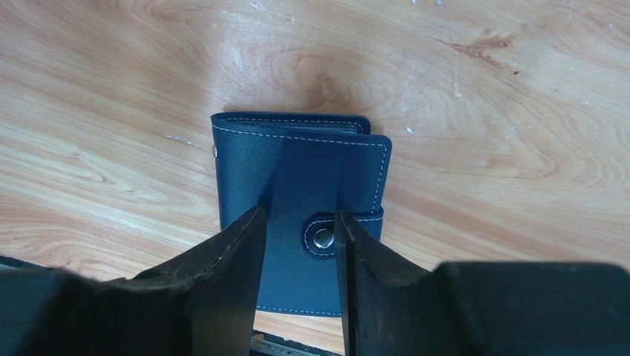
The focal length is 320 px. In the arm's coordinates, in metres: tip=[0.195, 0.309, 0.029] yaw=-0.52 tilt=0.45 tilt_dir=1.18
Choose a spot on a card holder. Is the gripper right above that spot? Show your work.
Card holder: pixel (302, 162)
Going straight down, the gripper lands at: (299, 213)
Offset right in the image ≈ 0.002 m
Offset up in the image ≈ 0.025 m
Image right, in the arm's axes = (cos(yaw), sin(yaw)) = (cos(-0.52), sin(-0.52)) = (0.868, -0.497)
Image up, in the arm's axes = (-sin(yaw), cos(yaw)) = (0.497, 0.868)
Move = offset right × image right + offset up × image up = 0.002 × (0.868, -0.497) + 0.025 × (0.497, 0.868) = (0.014, 0.021) m
New position = tip + move = (0.195, 0.309) + (0.014, 0.021) = (0.209, 0.330) m
Distance to move = √(0.014² + 0.021²) = 0.025 m
Lined up (within 0.02 m)? 0.025 ≥ 0.02, so no
